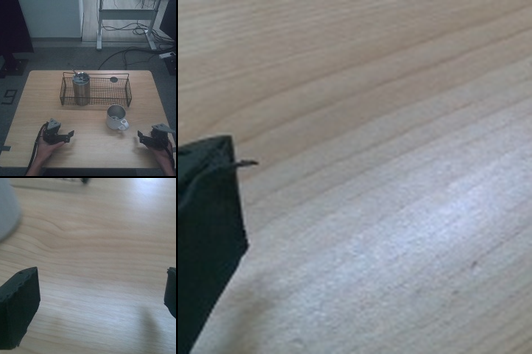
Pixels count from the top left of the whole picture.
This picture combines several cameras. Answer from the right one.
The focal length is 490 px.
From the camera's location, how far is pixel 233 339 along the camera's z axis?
11.9 cm

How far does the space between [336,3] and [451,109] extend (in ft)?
0.199

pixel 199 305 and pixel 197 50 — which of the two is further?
pixel 197 50

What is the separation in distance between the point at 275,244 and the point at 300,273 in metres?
0.010

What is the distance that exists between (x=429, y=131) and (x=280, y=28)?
64 mm

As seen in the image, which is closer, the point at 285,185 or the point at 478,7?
the point at 285,185

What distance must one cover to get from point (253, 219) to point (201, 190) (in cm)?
5.1

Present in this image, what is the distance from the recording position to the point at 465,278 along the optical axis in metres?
0.130

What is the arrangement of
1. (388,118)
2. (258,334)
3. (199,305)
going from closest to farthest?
(199,305) < (258,334) < (388,118)

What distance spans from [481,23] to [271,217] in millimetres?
110

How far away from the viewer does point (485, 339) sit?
4.81 inches

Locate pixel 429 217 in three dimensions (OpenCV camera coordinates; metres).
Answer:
(0.022, 0.012, 0.139)

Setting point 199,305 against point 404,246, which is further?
point 404,246

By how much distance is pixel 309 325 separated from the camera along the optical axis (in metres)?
0.122

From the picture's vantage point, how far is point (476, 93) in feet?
0.539

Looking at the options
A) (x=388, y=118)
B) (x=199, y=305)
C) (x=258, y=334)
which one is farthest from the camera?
(x=388, y=118)

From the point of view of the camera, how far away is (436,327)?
123 millimetres

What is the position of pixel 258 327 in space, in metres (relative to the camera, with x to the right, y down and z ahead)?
(-0.023, 0.036, 0.120)

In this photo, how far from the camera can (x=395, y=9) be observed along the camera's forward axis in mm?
182

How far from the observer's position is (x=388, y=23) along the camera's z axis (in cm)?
17.8

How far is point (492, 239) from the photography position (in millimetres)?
137

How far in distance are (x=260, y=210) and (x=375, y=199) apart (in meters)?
0.032

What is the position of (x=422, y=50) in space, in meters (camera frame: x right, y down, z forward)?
(0.024, -0.045, 0.173)
